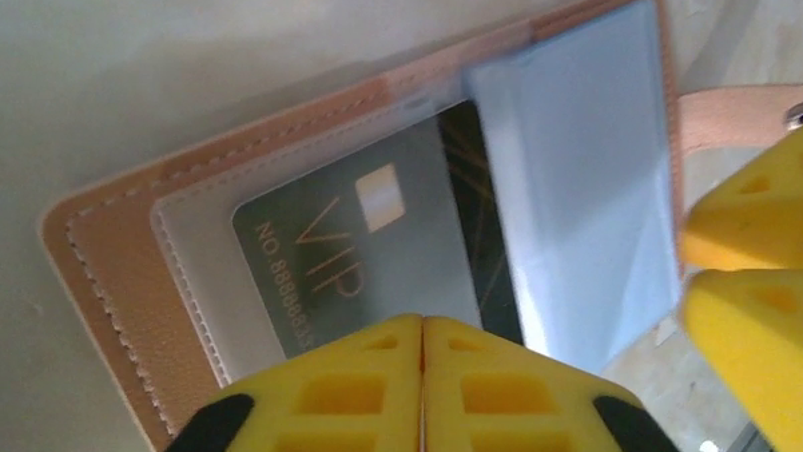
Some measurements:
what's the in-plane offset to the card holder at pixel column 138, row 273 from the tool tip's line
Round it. Left by 4 centimetres, up by 2 centimetres.
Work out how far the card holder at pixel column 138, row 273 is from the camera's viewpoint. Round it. Around 8 centimetres.
